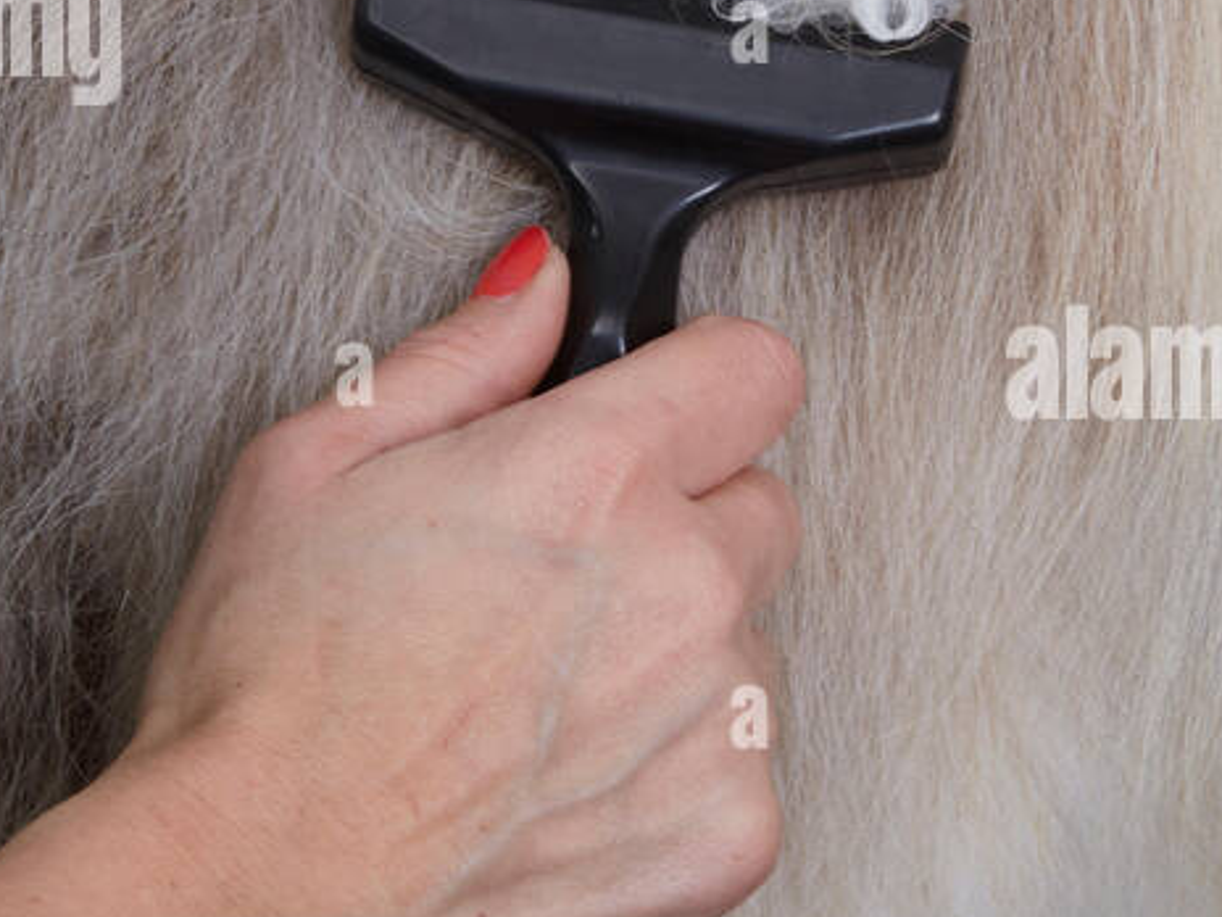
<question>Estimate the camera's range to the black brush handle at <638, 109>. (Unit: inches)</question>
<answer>28 inches</answer>
